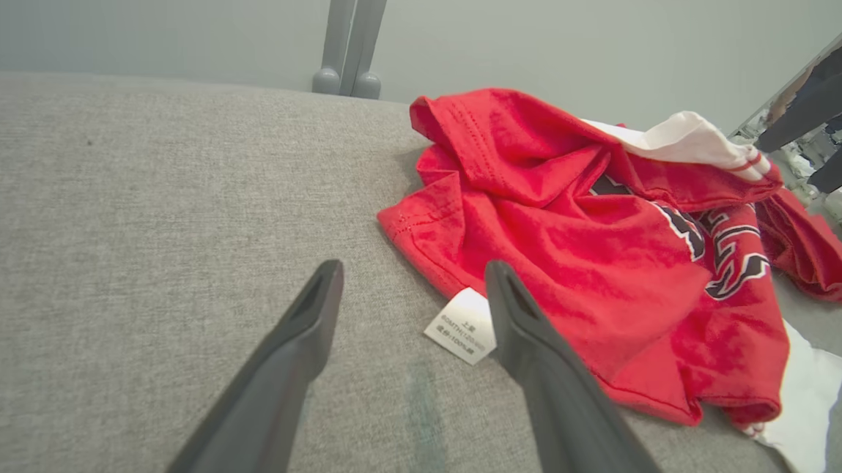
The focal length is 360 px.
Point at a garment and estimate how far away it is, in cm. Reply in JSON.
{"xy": [588, 272], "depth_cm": 16.9}
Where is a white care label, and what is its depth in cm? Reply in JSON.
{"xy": [463, 332], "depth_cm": 14.7}
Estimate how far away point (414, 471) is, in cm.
12.1
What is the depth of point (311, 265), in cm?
15.9
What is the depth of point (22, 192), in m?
0.14
